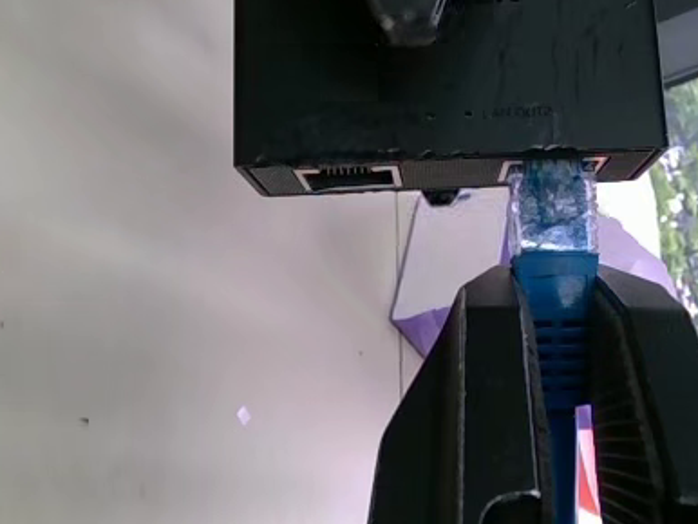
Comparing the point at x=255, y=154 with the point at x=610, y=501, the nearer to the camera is the point at x=610, y=501.
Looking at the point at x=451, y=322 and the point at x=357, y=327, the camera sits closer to the point at x=451, y=322.
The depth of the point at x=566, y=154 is 94 millimetres.
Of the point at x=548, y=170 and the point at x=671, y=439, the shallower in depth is the point at x=671, y=439.
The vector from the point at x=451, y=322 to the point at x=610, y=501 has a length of 27 millimetres.
